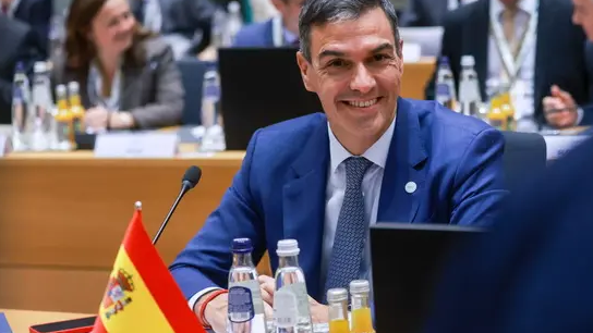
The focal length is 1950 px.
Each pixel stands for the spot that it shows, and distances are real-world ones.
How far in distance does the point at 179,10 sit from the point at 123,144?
7616 mm

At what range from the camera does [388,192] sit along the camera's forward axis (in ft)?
14.3

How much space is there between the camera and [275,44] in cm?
978

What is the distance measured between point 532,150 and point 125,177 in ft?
9.49

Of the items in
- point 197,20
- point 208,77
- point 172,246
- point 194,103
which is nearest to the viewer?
point 172,246

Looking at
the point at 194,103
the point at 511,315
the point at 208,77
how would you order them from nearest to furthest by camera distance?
the point at 511,315
the point at 208,77
the point at 194,103

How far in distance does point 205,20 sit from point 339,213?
33.1ft

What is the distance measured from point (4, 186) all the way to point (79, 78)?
1.84 meters

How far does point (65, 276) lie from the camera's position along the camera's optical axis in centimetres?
716

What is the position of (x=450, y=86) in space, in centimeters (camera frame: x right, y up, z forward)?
(60, 31, 757)

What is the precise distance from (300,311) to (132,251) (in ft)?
0.99

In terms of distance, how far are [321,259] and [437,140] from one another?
380mm

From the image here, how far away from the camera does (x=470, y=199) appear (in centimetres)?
422

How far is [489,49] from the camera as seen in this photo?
8877mm

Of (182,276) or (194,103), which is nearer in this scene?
(182,276)

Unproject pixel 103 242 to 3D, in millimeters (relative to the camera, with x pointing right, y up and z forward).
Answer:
(-698, -273, 7026)

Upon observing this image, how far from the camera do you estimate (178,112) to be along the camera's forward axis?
903cm

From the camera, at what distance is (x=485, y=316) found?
846mm

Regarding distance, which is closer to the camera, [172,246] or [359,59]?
[359,59]

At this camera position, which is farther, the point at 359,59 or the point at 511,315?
the point at 359,59

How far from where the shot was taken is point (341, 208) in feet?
14.4

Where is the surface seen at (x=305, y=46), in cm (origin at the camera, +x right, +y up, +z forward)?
(2, 28, 460)

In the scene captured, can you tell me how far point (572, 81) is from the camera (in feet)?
27.5
